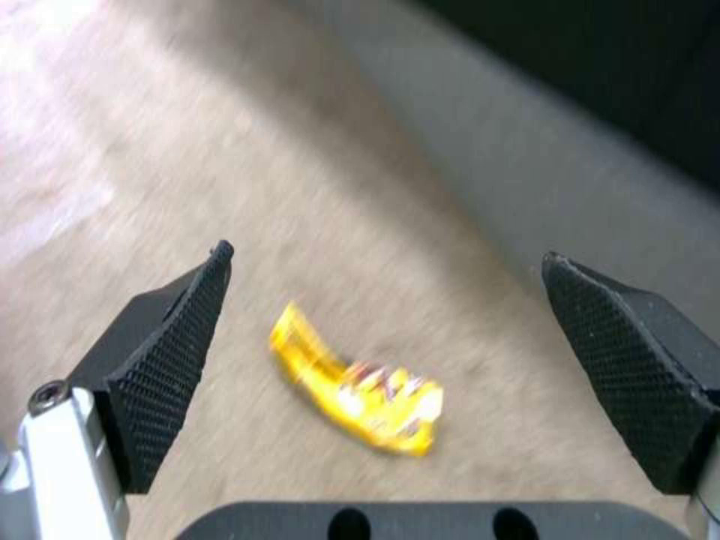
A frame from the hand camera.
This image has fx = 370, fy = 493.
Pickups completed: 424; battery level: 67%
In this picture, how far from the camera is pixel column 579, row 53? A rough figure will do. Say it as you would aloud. thirty-six centimetres
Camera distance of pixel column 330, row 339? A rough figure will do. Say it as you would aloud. forty centimetres
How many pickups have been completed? 424 pickups
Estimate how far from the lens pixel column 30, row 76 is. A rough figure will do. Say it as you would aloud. sixty-one centimetres
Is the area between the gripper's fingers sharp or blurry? Blurry
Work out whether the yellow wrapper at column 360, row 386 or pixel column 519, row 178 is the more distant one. pixel column 519, row 178
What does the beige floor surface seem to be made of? It seems to be made of carpet.
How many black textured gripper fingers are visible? Two black textured gripper fingers are visible.
